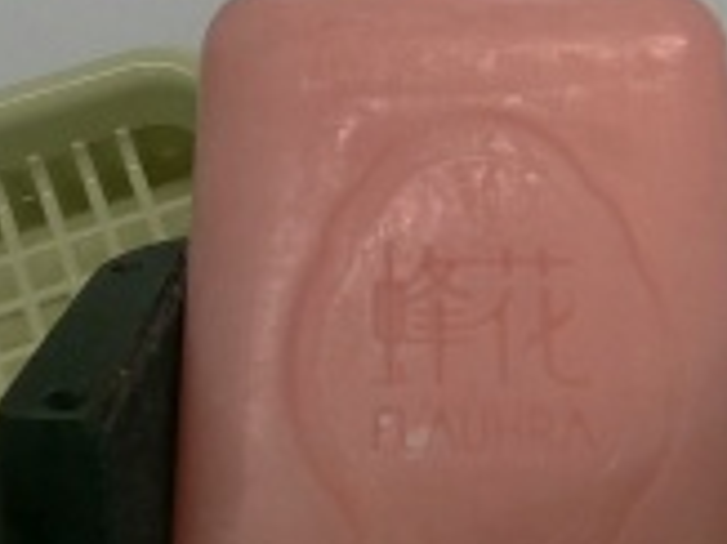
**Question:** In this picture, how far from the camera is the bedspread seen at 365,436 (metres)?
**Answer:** I'd need a view that shows the bedspread, and this one doesn't.

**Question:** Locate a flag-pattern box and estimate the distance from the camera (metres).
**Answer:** I can't tell, because I don't see any flag-pattern box.

